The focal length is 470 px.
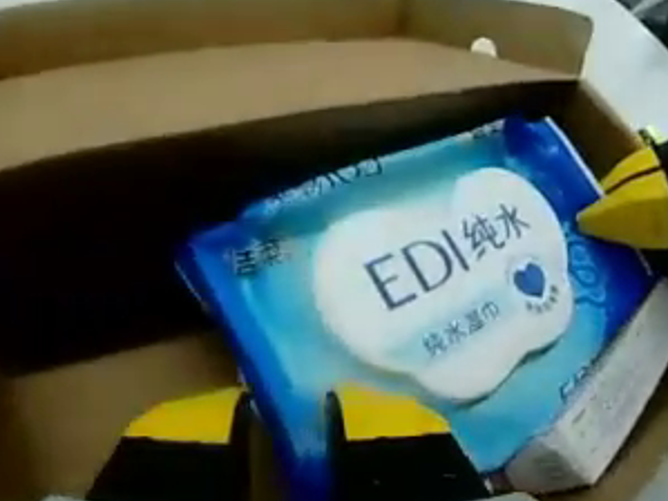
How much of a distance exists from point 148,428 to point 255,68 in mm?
160

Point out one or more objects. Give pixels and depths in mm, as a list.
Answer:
- open brown cardboard shoe box (39, 408): 144 mm
- white cloud-shaped label (441, 287): 145 mm
- small white paper slip (608, 408): 144 mm

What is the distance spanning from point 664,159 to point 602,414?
0.106 metres

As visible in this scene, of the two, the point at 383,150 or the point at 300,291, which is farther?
the point at 383,150

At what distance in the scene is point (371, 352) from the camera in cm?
12.9

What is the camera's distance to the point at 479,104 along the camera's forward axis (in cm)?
18.5

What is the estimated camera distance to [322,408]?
4.64 inches

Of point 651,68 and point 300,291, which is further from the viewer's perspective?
point 651,68

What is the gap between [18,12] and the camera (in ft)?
0.597

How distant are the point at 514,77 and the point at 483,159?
0.049m

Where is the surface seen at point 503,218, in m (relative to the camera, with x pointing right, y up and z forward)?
(0.065, 0.011, 0.172)

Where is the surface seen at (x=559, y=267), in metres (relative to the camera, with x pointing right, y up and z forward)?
(0.089, -0.009, 0.172)

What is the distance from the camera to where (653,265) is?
190 mm

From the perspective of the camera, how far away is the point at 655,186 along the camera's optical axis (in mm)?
158

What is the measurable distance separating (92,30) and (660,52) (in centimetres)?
79.0

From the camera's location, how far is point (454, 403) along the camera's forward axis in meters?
0.136

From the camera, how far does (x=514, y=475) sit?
14.4 cm

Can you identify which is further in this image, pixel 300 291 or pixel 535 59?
pixel 535 59
